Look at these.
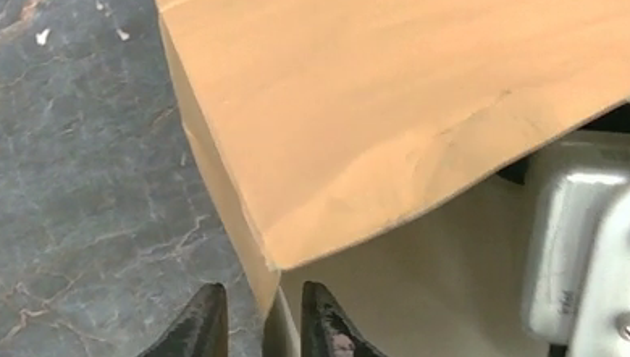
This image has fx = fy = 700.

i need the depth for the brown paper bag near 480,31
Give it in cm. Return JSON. {"answer_cm": 16}
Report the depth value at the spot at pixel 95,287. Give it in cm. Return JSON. {"answer_cm": 37}
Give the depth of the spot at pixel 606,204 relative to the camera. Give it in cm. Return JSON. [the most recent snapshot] {"answer_cm": 14}
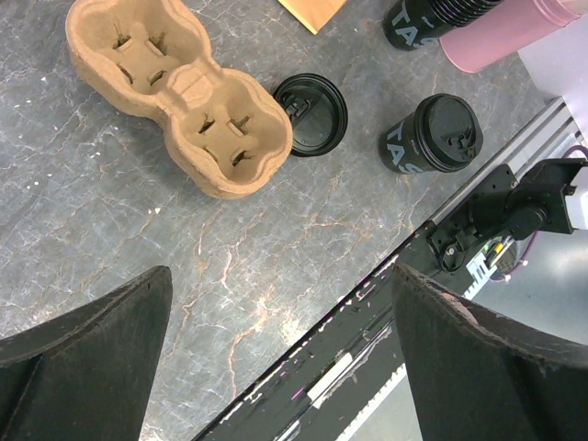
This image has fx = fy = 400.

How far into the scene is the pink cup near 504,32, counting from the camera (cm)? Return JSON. {"answer_cm": 52}
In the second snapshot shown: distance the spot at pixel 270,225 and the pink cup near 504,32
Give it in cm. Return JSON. {"answer_cm": 40}
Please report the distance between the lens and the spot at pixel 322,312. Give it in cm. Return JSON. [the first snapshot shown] {"answer_cm": 12}
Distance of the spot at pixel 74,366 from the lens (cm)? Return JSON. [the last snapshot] {"answer_cm": 8}
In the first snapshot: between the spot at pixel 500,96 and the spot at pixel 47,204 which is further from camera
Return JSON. {"answer": "spot at pixel 47,204"}
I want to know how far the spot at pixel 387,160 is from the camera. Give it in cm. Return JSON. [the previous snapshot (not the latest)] {"answer_cm": 13}
